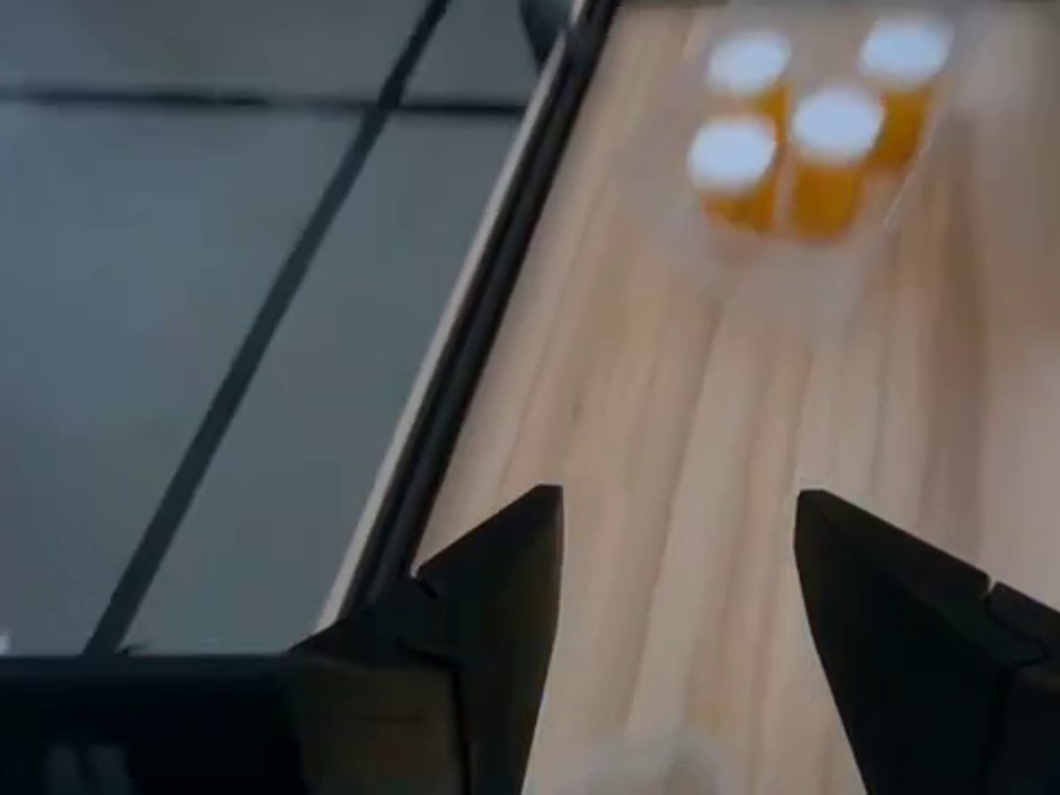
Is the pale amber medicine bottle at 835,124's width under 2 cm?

Nope

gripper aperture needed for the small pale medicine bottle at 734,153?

4.5 cm

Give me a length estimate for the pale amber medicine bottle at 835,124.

8.2 cm

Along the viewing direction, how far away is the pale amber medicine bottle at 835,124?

36.3 cm

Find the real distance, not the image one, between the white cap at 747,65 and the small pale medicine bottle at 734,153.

6.6 cm

